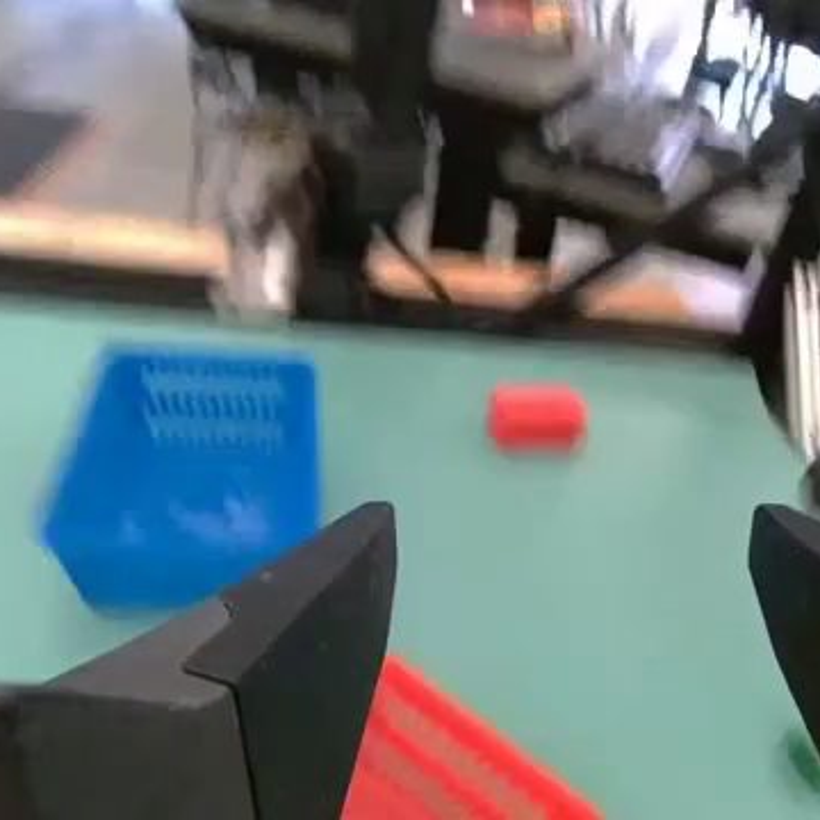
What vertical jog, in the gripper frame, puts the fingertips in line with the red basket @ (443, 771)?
down by 16.2 centimetres
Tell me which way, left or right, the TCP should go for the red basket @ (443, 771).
left
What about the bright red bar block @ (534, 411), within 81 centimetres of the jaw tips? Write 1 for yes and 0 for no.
1
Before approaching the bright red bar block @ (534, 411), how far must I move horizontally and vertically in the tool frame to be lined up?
right by 0.9 centimetres / down by 10.6 centimetres
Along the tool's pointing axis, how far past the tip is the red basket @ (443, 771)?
11.6 centimetres
